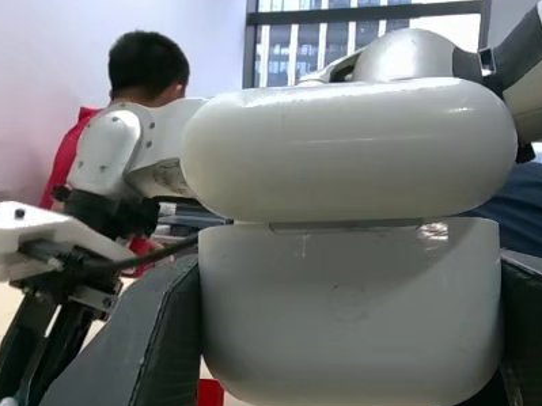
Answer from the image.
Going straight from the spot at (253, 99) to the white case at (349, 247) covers three centimetres.
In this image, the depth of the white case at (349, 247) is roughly nine centimetres.
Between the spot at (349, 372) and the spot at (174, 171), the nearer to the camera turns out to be the spot at (349, 372).
